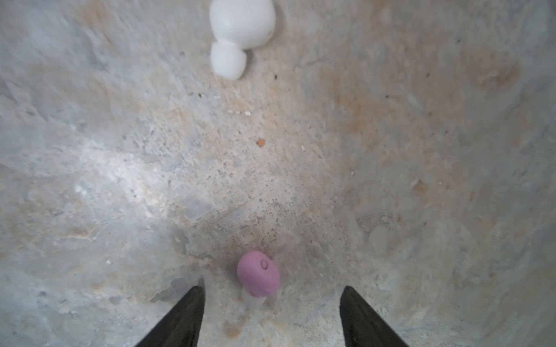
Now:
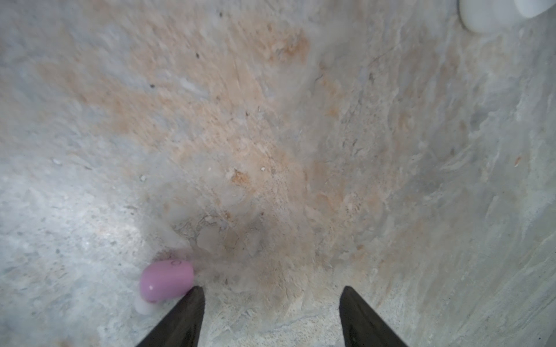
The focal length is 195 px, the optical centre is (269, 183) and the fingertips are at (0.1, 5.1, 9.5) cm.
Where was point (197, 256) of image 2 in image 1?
[365, 248]
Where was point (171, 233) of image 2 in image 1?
[354, 224]
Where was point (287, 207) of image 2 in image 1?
[447, 222]
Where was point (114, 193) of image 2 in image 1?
[329, 181]
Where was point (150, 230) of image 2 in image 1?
[341, 218]
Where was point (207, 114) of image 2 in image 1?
[417, 126]
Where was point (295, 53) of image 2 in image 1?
[504, 82]
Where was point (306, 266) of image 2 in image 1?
[441, 281]
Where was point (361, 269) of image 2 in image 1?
[485, 297]
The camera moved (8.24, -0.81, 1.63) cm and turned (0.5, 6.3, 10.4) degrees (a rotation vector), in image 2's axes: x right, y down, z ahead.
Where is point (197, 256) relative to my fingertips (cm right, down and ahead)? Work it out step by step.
Match in image 1: (365, 248)
Lens distortion: small
With the camera's turn undone = (365, 248) rotated by (-0.5, -6.3, -10.4) degrees = (350, 231)
Shift in x = 350 - 197 = 153 px
Pixels from centre = 350 - 269 = 81 px
Depth = (focal length × move right - pixels from centre × move ahead) / shift = (195 × 8.24 - 81 × 1.63) / 153 = (1606.8 - 132.03) / 153 = 1474.77 / 153 = 9.6 cm
Right of the camera ≈ -3.5 cm
Down from the camera ≈ 3.3 cm
From the fingertips = (right, down, depth) - fingertips = (-3.5, 3.3, 9.6) - (0.1, 5.1, 9.5) = (-3.6, -1.8, 0.1) cm
Would the fingertips close on that exact spot? maybe
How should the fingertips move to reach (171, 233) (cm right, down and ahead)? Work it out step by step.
Match in image 1: (354, 224)
Lens distortion: small
With the camera's turn undone = (354, 224) rotated by (-0.5, -6.3, -10.4) degrees = (336, 211)
Shift in x = 336 - 171 = 165 px
Pixels from centre = 336 - 269 = 67 px
Depth = (focal length × move right - pixels from centre × move ahead) / shift = (195 × 8.24 - 67 × 1.63) / 165 = (1606.8 - 109.21) / 165 = 1497.59 / 165 = 9.1 cm
Right of the camera ≈ -4.5 cm
Down from the camera ≈ 2.1 cm
From the fingertips = (right, down, depth) - fingertips = (-4.5, 2.1, 9.1) - (0.1, 5.1, 9.5) = (-4.6, -3.0, -0.4) cm
Would the fingertips close on that exact spot? no
